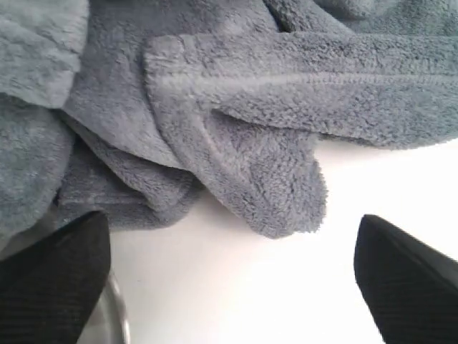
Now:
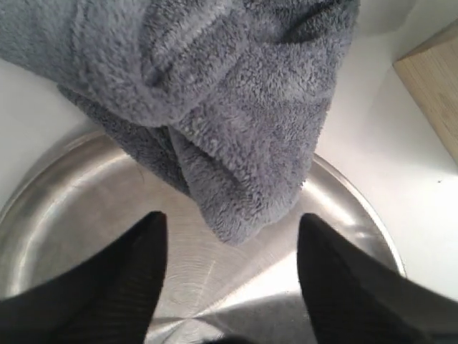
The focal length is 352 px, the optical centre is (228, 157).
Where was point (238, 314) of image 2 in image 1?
out of view
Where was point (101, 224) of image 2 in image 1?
out of view
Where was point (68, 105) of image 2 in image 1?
out of view
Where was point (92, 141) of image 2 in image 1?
out of view
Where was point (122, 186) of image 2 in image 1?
out of view
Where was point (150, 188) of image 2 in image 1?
out of view
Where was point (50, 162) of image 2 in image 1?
out of view
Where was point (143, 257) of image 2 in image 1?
on the gripper
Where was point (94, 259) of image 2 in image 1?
on the gripper
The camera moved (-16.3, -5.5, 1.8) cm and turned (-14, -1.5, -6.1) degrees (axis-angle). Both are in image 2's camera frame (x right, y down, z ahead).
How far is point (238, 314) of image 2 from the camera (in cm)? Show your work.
In image 1: out of view, so can't triangulate
Depth by eye ≈ 22.2 cm
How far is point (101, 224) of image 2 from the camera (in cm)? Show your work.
In image 1: out of view, so can't triangulate
Depth by eye ≈ 21.9 cm
